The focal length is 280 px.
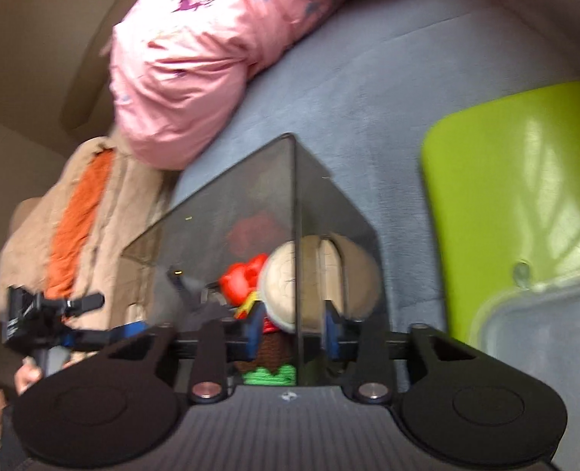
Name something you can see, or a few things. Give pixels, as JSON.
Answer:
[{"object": "clear plastic box", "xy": [238, 206]}]

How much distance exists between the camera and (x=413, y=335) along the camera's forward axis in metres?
0.079

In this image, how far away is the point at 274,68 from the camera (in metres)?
0.557

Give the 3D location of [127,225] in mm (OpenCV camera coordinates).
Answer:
(-529, -36, 816)

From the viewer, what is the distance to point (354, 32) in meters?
0.411

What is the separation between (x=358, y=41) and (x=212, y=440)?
0.525 metres

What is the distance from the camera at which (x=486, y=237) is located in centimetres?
16.3

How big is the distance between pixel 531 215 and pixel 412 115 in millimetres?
173

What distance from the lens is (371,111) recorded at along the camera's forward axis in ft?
1.021

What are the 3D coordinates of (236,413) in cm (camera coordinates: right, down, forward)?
(-1.1, 3.6, 4.9)

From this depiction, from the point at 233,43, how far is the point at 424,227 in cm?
46.1

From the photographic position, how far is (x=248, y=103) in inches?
22.03

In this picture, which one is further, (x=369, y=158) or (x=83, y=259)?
(x=83, y=259)

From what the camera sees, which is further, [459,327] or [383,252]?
[383,252]

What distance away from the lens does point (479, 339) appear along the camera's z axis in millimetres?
143

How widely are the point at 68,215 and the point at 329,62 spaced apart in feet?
2.820

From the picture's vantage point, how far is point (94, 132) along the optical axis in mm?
2059

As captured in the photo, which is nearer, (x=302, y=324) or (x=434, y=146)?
(x=302, y=324)
